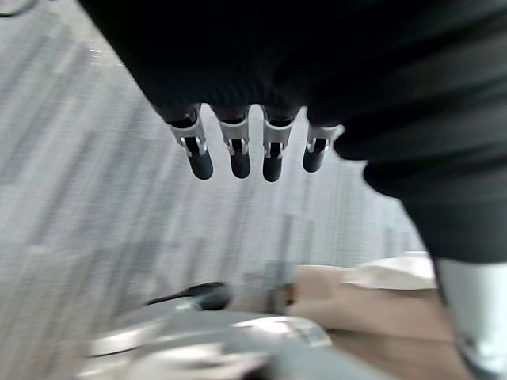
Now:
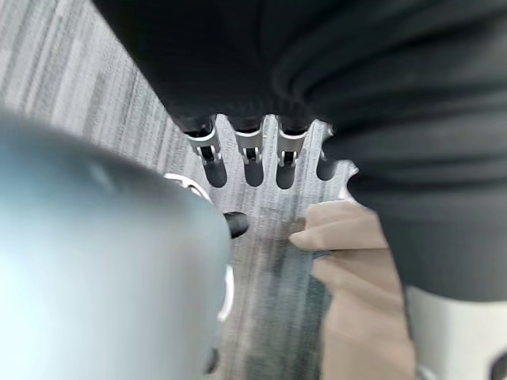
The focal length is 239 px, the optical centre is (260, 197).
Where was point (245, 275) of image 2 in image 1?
hidden
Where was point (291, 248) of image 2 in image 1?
hidden
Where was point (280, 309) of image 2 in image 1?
out of view
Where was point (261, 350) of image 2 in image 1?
out of view
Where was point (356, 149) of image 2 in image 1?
on the gripper
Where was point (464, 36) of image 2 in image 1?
on the gripper
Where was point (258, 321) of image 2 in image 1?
out of view
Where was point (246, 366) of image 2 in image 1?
out of view
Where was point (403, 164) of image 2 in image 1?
on the gripper
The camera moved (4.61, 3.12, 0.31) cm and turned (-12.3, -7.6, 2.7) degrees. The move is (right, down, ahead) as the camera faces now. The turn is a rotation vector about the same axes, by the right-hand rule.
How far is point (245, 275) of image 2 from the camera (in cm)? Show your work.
In image 1: hidden, so can't triangulate
Depth ≈ 59.8 cm
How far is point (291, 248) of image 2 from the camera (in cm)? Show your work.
In image 1: hidden, so can't triangulate
Depth ≈ 60.2 cm
